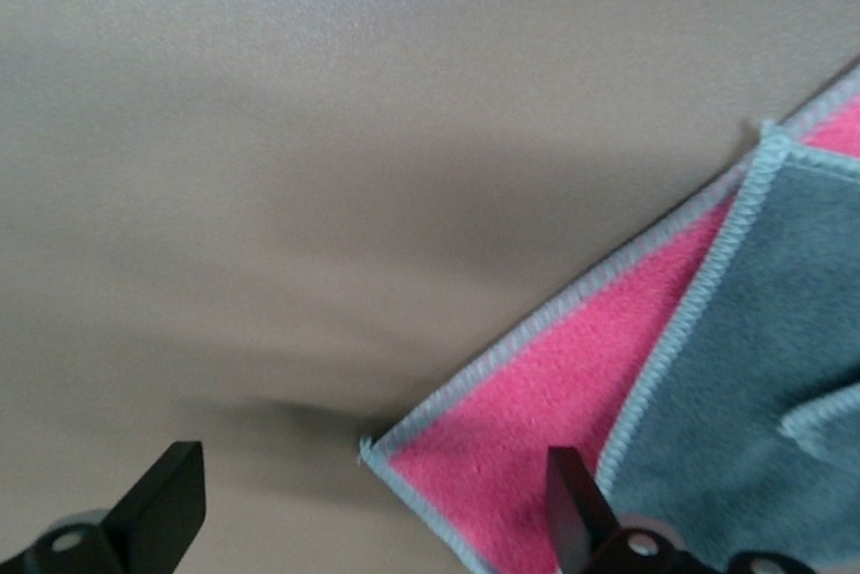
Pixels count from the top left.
In this image, the whole towel at column 464, row 460 sits on the gripper's right.
Looking down the gripper's axis, the fingertips are behind the whole towel at column 464, row 460 by 0.6 inches.
In the eye-in-hand camera, the up/down gap between the gripper's aim and the whole towel at column 464, row 460 is 0.3 inches down.
